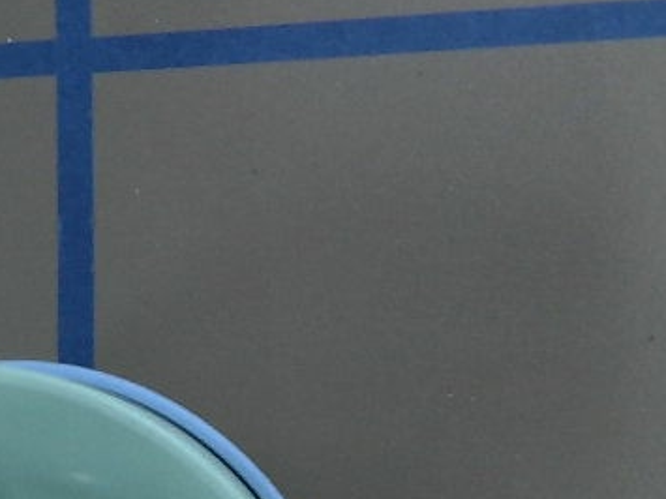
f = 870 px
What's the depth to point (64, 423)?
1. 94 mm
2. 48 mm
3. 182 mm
3
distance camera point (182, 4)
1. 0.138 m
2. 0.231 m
2
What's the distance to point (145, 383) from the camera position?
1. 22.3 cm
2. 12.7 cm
1
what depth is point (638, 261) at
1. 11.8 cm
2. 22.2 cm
2
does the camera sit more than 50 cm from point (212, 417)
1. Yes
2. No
2
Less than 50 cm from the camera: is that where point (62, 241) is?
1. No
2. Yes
2
